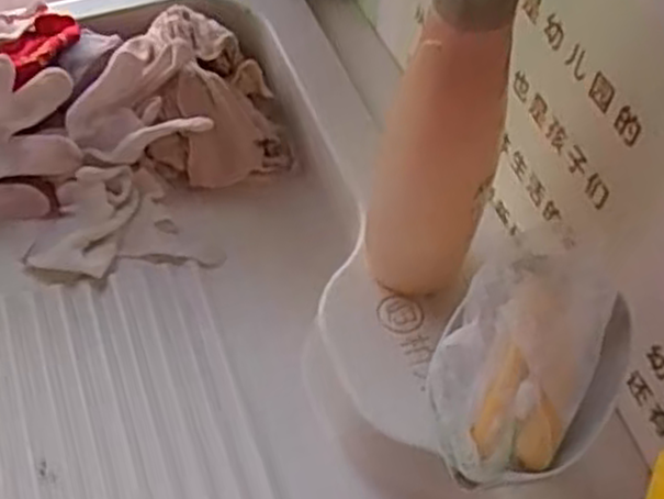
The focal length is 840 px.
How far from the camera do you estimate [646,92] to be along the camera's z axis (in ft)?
1.362

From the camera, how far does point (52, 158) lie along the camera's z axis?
591 millimetres

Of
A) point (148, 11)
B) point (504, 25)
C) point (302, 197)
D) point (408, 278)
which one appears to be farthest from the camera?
point (148, 11)

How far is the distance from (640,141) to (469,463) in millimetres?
174

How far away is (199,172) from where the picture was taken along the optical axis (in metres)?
0.632

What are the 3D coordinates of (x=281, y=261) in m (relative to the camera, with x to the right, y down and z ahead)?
(-0.036, 0.008, 0.598)

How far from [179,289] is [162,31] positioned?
0.217m

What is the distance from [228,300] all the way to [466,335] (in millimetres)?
217

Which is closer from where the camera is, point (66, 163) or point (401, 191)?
point (401, 191)

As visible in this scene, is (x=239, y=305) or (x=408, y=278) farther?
(x=239, y=305)

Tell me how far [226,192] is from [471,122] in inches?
9.93

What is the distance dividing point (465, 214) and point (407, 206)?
0.105 feet

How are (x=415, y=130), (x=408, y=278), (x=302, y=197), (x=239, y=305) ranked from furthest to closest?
(x=302, y=197), (x=239, y=305), (x=408, y=278), (x=415, y=130)

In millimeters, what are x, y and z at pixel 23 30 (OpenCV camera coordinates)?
(-239, -170, 642)

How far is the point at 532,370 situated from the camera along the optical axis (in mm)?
417

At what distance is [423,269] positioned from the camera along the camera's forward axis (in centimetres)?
51.5

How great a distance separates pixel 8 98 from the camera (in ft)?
1.924

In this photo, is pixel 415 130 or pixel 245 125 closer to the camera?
pixel 415 130

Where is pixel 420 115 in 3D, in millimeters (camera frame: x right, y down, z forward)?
(44, -67, 441)

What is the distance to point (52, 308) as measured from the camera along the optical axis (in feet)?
1.830

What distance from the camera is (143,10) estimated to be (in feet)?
2.315

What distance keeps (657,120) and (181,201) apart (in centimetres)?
34.2

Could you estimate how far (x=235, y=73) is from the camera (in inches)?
26.98
